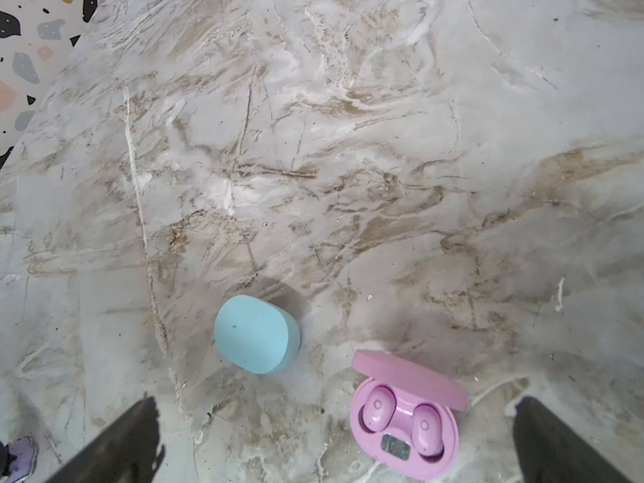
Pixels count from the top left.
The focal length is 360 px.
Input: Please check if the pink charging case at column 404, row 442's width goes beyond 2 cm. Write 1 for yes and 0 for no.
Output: 1
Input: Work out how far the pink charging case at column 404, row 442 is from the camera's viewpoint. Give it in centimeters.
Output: 19.3 cm
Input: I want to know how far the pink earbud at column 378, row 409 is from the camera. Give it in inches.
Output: 8.0 in
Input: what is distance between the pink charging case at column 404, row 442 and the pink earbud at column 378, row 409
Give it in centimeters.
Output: 2.0 cm
